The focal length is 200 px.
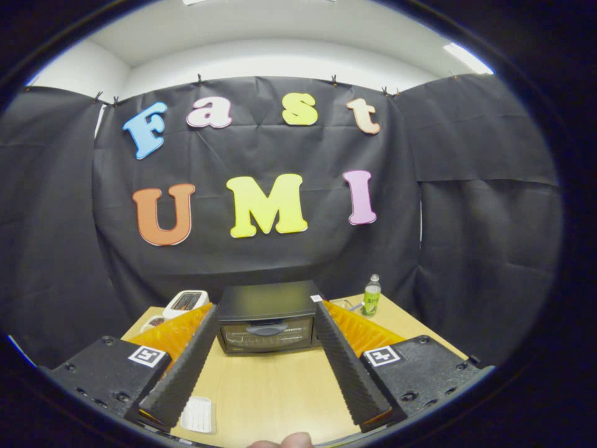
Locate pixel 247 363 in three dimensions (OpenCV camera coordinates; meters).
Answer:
(-0.126, 0.456, 0.436)

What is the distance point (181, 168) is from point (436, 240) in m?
1.502

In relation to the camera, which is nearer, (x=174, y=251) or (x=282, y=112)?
(x=174, y=251)

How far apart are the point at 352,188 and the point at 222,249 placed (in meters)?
0.761

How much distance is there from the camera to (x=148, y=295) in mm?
784

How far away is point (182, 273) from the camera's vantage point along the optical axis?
821 mm

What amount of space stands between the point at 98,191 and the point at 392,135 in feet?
6.077

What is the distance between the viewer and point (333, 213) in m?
1.043

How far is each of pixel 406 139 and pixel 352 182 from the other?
651 millimetres

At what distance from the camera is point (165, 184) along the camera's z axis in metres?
0.829

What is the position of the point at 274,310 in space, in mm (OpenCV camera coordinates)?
(-59, 270, 506)

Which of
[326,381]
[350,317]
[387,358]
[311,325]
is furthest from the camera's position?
[311,325]

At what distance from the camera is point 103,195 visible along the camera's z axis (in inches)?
27.31

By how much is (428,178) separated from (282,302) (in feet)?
3.945

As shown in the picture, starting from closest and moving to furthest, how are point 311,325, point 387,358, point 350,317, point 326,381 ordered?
point 387,358
point 350,317
point 326,381
point 311,325

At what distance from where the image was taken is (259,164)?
3.193 feet

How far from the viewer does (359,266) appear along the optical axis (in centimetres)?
107.9

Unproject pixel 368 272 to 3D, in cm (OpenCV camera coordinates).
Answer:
(40.8, 30.8, 109.4)

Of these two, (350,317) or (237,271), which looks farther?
(237,271)

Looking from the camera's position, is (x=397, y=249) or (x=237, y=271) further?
(x=397, y=249)

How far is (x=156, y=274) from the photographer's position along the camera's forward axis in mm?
782

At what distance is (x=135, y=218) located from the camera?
2.538 feet

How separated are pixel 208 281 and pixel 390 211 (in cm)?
109.4
